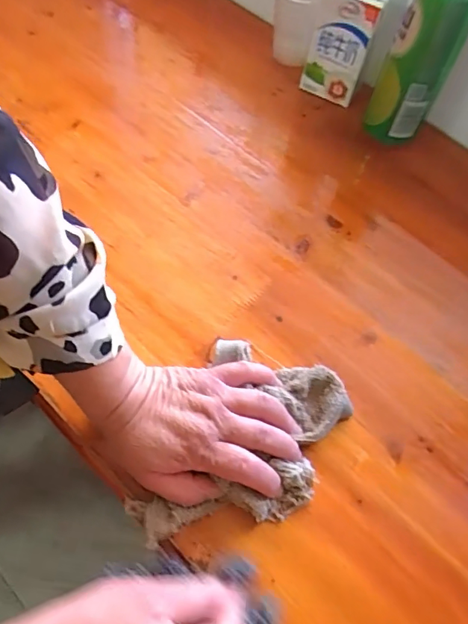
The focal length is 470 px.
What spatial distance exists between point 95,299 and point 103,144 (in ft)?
1.00

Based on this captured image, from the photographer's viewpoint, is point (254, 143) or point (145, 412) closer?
point (145, 412)

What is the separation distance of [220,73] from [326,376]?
0.50 m

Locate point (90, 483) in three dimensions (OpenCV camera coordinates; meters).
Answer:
(-0.331, 0.393, 1.017)

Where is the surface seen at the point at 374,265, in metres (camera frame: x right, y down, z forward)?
(0.139, -0.044, 0.485)

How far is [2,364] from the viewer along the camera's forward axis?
0.966ft

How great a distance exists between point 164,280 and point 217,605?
0.28m

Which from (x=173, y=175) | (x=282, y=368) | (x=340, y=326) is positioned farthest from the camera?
(x=173, y=175)

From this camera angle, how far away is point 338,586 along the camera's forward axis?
1.040ft

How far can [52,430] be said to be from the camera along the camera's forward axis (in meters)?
1.07

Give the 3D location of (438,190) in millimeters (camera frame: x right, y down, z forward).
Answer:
(218, -127, 536)

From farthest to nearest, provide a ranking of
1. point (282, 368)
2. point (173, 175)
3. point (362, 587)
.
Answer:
point (173, 175)
point (282, 368)
point (362, 587)

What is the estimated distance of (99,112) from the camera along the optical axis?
21.79 inches

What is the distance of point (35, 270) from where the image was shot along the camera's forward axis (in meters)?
0.25

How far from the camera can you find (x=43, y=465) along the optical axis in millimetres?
1030

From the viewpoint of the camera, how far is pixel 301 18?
59.7 cm

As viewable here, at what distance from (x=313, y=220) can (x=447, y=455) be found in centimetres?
26.2

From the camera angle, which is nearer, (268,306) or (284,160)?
(268,306)

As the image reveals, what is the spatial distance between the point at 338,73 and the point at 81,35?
0.33 meters

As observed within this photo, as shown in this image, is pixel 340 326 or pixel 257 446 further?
pixel 340 326

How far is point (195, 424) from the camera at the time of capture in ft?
1.06

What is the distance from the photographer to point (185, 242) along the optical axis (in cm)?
47.3

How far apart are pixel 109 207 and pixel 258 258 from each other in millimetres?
161
